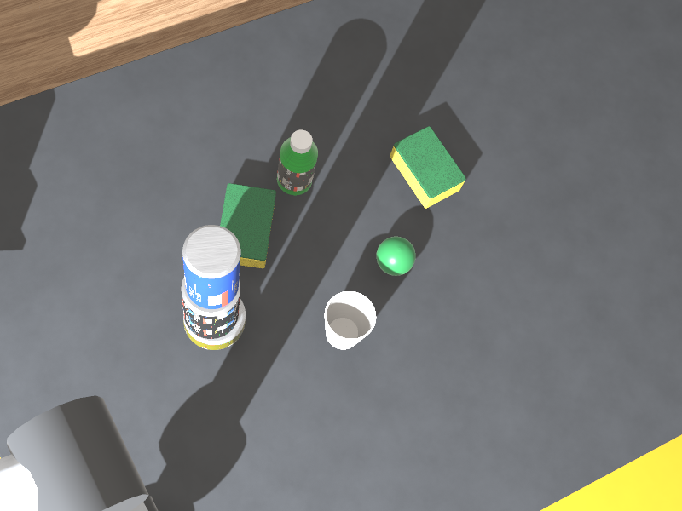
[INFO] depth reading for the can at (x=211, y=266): 1.06 metres
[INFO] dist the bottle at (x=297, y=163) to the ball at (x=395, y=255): 0.19 metres
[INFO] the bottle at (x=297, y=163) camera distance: 1.31 metres
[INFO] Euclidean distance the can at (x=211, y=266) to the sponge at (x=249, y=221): 0.28 metres
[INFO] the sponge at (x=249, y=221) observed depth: 1.34 metres
